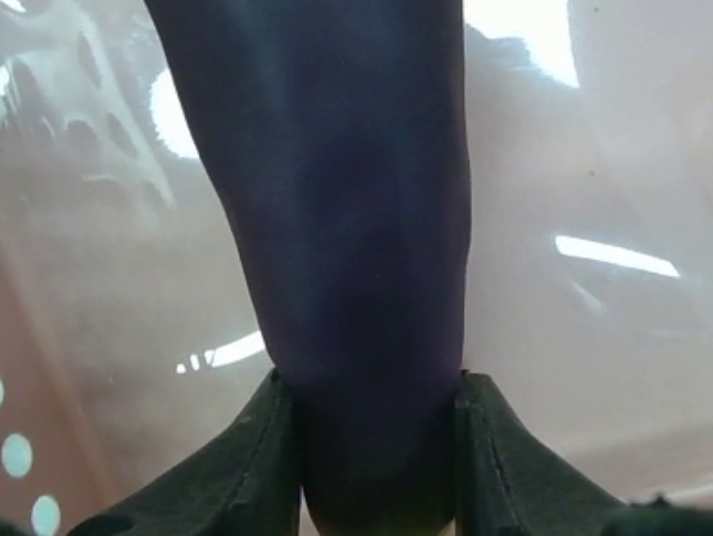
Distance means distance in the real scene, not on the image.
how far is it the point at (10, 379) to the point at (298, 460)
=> 68 millimeters
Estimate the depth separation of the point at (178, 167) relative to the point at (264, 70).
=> 55 millimeters
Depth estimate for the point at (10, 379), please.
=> 151 millimeters
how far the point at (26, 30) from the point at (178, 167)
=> 38 millimeters
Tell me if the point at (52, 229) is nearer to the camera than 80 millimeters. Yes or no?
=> no
